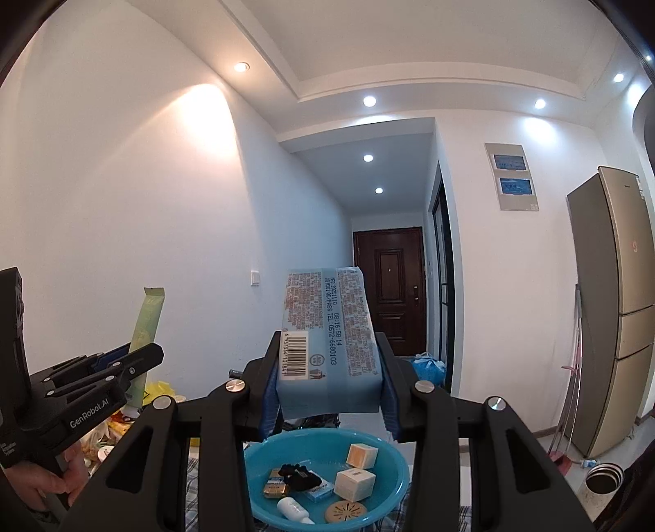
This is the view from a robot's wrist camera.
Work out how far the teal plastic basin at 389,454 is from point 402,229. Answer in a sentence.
Going straight from the teal plastic basin at 389,454 to point 402,229 covers 397.2 cm.
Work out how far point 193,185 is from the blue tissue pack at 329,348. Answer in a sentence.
Going straight from point 193,185 to the blue tissue pack at 329,348 covers 119.7 cm.
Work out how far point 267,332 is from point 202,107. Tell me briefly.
Going straight from point 267,332 to point 202,107 covers 143.2 cm.
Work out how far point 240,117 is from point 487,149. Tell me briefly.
Going straight from point 240,117 to point 487,149 covers 165.9 cm.
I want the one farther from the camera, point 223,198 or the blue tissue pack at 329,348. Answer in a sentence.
Between point 223,198 and the blue tissue pack at 329,348, the greater distance from the camera belongs to point 223,198.
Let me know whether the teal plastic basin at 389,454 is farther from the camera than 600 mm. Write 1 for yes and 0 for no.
0
